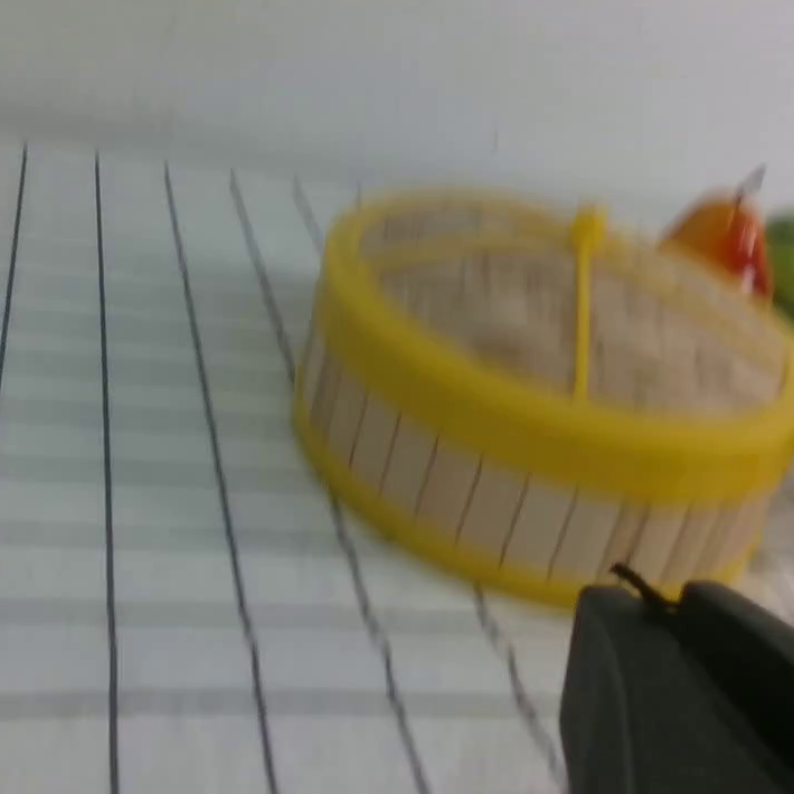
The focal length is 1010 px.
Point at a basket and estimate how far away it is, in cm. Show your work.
Pixel: (493, 504)
Endpoints: (314, 302), (769, 498)
Apparent span = √((769 - 314)² + (498 - 302)²) = 495 px
Real span ≈ 20.3 cm
Distance = focal length × real span / apparent span = 1010 × 20.3 / 495 = 41.4 cm
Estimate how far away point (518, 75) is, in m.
0.778
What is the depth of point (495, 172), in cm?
81.5
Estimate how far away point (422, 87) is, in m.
0.771
